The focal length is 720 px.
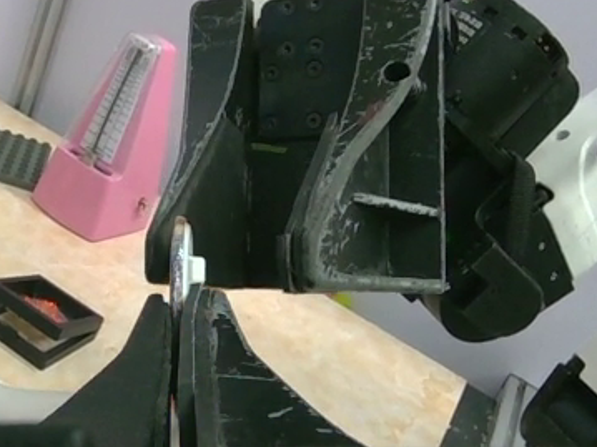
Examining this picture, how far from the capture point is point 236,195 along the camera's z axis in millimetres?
220

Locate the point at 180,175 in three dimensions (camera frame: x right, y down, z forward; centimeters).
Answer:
(-3.2, -1.3, 19.0)

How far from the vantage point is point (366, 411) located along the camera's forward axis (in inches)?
25.29

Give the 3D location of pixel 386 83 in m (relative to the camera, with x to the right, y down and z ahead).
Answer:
(0.024, -0.039, 0.208)

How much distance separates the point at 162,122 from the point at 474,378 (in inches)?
17.99

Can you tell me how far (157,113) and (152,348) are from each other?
62.6cm

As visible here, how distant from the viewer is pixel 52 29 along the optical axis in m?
0.956

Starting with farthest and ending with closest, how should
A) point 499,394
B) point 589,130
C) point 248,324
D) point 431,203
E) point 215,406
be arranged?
point 499,394
point 248,324
point 589,130
point 431,203
point 215,406

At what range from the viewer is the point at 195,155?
0.196 metres

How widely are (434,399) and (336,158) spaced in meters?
0.584

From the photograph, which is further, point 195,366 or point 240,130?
point 240,130

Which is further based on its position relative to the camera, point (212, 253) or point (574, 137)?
point (574, 137)

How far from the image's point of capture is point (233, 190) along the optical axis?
0.215 m

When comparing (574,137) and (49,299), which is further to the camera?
(49,299)

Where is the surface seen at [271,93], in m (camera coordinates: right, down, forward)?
(-0.010, -0.045, 0.249)

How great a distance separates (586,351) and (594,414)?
41 mm

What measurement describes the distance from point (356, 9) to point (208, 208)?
0.299 feet

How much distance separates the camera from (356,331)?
0.778 metres

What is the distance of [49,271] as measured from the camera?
60.9 centimetres

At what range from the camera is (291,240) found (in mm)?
163

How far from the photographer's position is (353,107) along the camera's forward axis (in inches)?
7.92

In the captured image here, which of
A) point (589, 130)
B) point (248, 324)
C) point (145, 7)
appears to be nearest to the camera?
point (589, 130)
